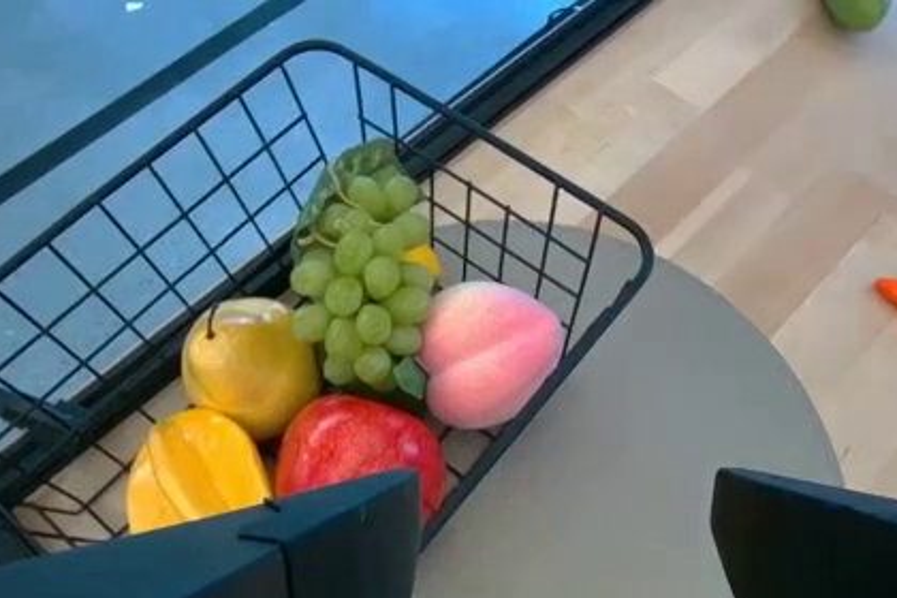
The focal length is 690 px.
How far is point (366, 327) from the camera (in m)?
0.327
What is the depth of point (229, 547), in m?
0.062
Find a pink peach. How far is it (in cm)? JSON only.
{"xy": [492, 332], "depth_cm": 34.4}
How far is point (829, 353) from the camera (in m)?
0.419
